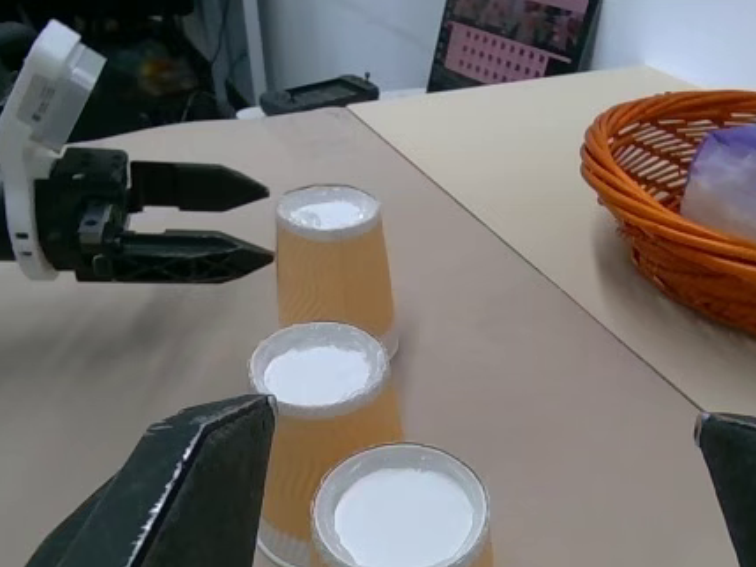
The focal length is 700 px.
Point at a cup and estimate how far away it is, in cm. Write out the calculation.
Position in the image: (332, 259)
Endpoints: (277, 270), (388, 270)
Apparent span = 388 - 277 = 111 px
Real span ≈ 5.7 cm
Distance from the camera = focal length · real span / apparent span = 700 · 5.7 / 111 = 35.9 cm
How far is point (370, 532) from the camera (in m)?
0.201
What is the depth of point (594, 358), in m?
0.403
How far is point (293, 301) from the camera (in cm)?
34.9
